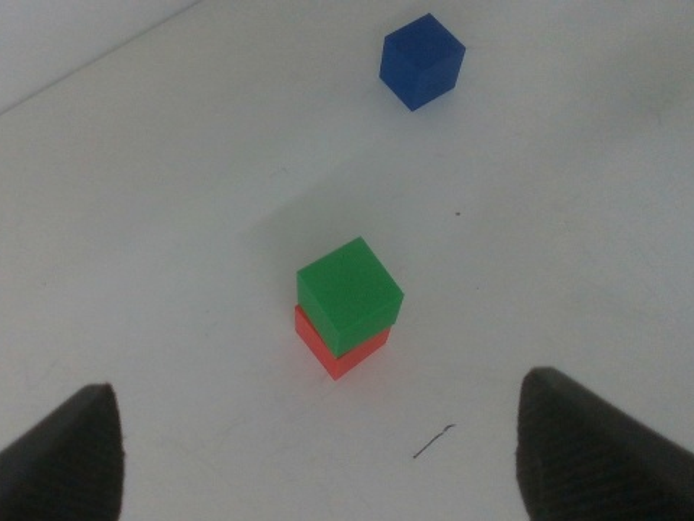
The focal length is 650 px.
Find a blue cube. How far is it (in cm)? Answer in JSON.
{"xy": [424, 52], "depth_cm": 56.6}
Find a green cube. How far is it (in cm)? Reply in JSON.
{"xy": [350, 295], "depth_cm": 40.0}
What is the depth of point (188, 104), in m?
0.638
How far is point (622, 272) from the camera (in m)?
0.520
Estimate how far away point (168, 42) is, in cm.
67.5
